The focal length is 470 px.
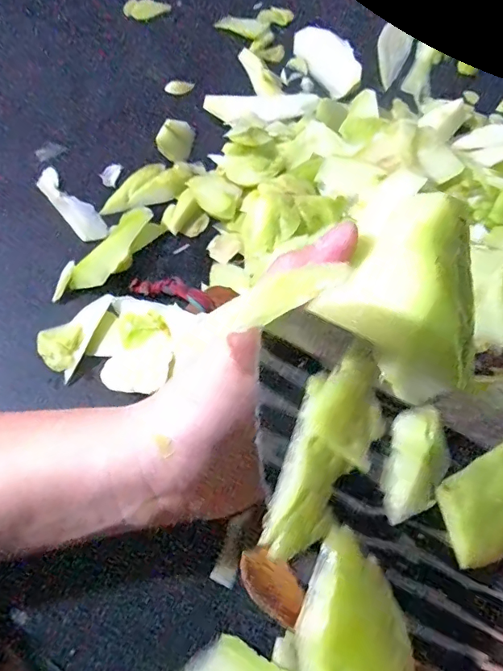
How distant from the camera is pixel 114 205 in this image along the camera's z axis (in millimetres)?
357

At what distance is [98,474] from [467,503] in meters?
0.12

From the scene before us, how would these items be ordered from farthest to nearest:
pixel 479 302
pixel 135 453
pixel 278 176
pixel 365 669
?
pixel 278 176, pixel 479 302, pixel 135 453, pixel 365 669

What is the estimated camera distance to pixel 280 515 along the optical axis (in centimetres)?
11.7

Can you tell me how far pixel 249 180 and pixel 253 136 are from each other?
45 mm

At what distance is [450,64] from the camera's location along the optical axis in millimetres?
476

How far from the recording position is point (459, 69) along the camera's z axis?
47.5cm

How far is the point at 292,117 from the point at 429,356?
0.33m

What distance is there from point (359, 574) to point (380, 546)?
11mm

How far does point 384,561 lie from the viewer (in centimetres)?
12.3

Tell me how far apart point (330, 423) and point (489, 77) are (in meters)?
0.49

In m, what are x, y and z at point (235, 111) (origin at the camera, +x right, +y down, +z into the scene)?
(-0.013, -0.188, 0.396)

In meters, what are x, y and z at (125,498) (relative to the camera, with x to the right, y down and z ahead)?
(-0.047, 0.061, 0.177)

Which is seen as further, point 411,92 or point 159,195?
point 411,92

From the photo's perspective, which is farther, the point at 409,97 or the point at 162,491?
the point at 409,97

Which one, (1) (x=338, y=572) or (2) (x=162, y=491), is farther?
(2) (x=162, y=491)

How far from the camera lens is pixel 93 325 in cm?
29.0

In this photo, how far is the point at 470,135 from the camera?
0.39 meters

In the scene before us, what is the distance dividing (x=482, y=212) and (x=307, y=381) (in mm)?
250

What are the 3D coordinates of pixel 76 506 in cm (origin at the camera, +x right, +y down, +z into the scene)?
(-6.7, 6.5, 18.0)

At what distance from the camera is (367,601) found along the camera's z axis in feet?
0.38

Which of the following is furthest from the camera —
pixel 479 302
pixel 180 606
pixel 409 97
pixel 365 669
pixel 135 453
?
pixel 409 97

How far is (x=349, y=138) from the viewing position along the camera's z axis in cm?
38.8
